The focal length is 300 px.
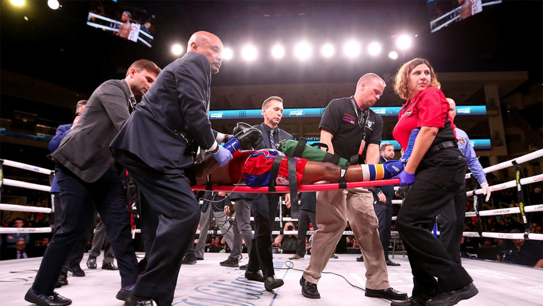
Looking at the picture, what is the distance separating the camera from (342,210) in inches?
85.0

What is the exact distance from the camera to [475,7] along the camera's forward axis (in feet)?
23.8

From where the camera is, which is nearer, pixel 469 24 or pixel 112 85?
pixel 112 85

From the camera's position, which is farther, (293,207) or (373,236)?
(373,236)

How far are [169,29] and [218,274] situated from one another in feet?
25.6

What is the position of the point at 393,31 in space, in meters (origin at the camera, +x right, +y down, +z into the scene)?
(3.28, -3.25, 7.95)

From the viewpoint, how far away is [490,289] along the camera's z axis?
7.16ft

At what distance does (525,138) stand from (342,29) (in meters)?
10.0

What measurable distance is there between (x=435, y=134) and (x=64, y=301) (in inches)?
92.4

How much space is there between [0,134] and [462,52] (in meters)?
17.9

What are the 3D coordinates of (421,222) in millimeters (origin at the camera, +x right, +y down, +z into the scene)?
(806, 373, 1588)

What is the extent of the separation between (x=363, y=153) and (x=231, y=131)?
1193 cm

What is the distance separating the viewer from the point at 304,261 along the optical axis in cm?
434

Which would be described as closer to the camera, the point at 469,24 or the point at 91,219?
the point at 91,219

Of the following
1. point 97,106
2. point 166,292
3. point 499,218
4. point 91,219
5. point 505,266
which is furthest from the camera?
point 499,218

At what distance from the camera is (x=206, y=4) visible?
7.89m

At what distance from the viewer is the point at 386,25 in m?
7.95

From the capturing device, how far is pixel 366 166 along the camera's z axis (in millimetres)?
1810

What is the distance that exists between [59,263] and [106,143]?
0.77m

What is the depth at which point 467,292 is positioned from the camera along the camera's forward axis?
1482mm

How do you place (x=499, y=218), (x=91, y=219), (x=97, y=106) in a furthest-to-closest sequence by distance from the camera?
(x=499, y=218)
(x=91, y=219)
(x=97, y=106)

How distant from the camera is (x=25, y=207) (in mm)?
3621

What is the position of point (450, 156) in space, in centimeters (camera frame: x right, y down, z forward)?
(101, 2, 167)
